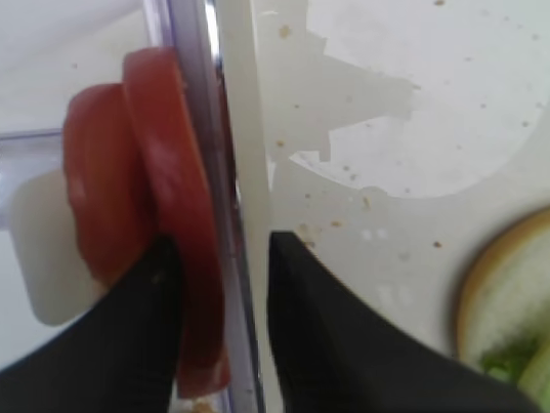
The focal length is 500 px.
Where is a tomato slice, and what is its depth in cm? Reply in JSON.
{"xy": [162, 124], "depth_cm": 10.6}
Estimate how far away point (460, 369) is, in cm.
6.3
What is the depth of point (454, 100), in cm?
15.5
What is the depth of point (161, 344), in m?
0.090
